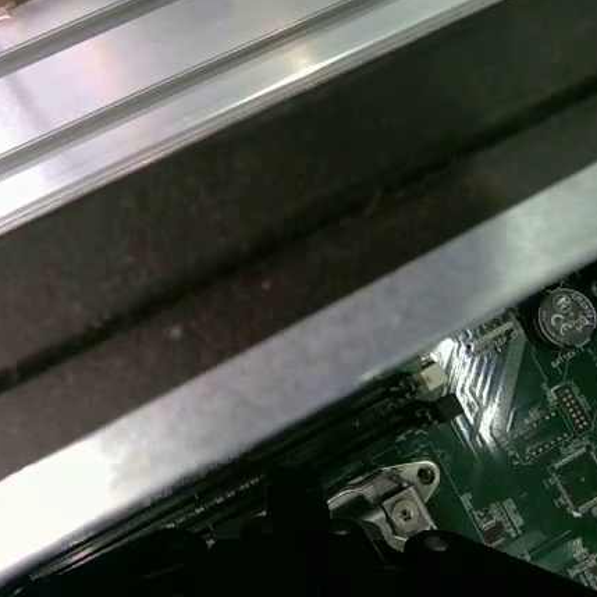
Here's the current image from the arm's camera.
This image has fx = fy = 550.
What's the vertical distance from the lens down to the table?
0.199 meters
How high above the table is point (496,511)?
0.017 meters
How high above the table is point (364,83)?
0.167 meters
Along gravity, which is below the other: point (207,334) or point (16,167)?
point (16,167)
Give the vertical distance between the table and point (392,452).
0.018 meters
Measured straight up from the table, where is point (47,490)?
0.165 meters
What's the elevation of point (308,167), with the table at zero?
0.166 meters
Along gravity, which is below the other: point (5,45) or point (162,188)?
point (5,45)
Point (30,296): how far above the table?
0.166 meters
